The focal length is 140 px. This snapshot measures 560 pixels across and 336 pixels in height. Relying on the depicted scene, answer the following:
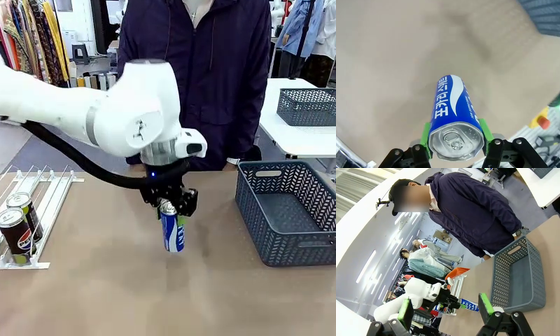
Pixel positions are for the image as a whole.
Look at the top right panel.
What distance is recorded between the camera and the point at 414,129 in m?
0.284

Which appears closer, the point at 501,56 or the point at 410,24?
the point at 410,24

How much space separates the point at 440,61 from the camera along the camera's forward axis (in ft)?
0.814

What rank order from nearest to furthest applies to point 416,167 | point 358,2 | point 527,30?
point 416,167, point 358,2, point 527,30

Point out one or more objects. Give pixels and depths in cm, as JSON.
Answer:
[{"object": "can", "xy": [453, 101], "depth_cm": 13.5}]

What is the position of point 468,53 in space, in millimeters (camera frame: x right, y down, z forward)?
(37, -57, 248)

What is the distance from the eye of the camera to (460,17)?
0.749 ft

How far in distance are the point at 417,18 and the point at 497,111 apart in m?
0.247

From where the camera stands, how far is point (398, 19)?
0.220 metres

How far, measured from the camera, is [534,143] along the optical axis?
508 mm

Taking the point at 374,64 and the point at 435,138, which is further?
the point at 374,64

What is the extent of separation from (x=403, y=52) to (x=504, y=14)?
0.675ft

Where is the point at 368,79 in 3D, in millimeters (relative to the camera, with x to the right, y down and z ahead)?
(-159, -10, 245)

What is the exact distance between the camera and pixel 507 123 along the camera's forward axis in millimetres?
299

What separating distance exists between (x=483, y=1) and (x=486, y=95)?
0.611 feet

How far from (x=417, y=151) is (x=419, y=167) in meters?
0.017

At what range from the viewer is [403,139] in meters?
0.290

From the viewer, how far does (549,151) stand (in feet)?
1.764
